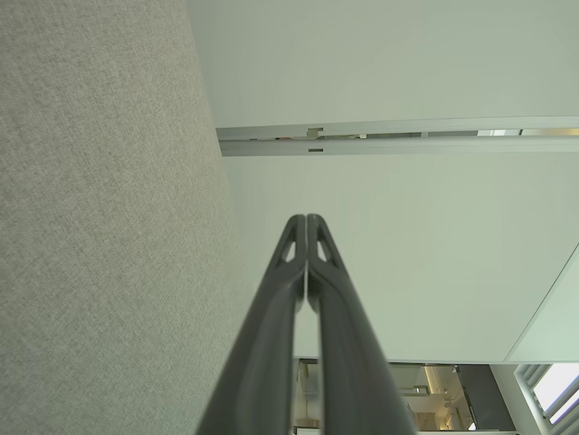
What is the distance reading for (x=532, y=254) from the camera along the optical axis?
0.82 m

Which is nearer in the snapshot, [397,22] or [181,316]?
[181,316]

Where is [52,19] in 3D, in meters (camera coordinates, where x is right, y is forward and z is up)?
(-0.128, 0.150, 0.106)

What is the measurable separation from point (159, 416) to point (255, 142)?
1.883 ft

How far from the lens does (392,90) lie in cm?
59.8

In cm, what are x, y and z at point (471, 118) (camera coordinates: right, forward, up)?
(40.3, 62.1, 22.0)

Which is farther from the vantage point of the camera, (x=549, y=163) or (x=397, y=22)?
(x=549, y=163)

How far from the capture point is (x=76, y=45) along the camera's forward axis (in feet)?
0.55

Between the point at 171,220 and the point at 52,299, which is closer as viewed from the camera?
the point at 52,299

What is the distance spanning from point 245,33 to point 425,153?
47.5 centimetres

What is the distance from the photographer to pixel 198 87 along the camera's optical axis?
34.1cm

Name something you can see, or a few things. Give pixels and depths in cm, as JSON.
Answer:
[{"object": "pale wall", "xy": [423, 72], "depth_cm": 57.1}]

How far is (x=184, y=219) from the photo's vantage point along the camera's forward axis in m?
0.30

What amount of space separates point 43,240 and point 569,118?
35.66 inches

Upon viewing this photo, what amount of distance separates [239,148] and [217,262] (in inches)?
16.04

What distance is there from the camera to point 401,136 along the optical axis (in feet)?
2.21

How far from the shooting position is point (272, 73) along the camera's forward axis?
1.956 ft

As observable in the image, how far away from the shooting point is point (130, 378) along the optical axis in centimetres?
21.4
